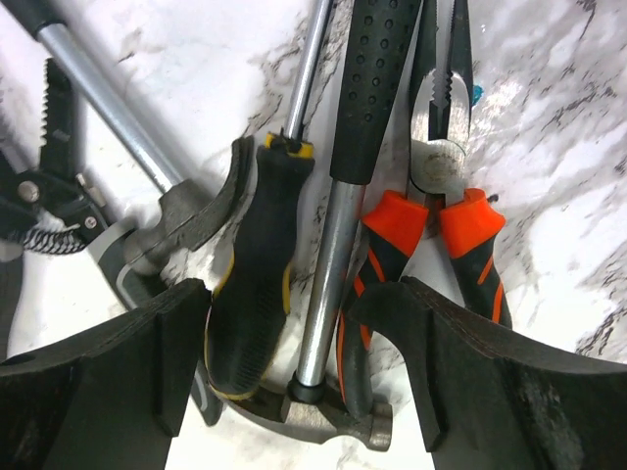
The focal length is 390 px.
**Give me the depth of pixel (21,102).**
14.4 cm

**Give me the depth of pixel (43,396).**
6.1 cm

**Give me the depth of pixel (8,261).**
16.2 cm

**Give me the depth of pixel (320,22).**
12.4 cm

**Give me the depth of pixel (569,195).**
13.6 cm

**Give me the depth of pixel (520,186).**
13.7 cm

